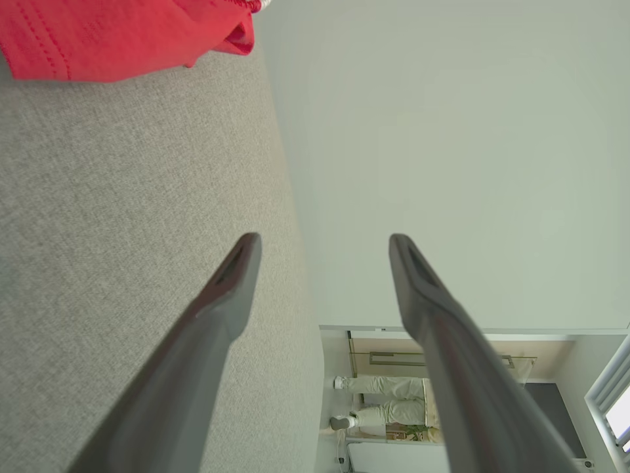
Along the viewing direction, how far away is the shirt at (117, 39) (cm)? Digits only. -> 11
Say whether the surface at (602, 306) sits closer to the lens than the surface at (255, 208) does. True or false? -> false
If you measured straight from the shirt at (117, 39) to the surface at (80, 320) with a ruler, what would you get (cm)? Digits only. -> 11
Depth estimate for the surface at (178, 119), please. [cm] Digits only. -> 18
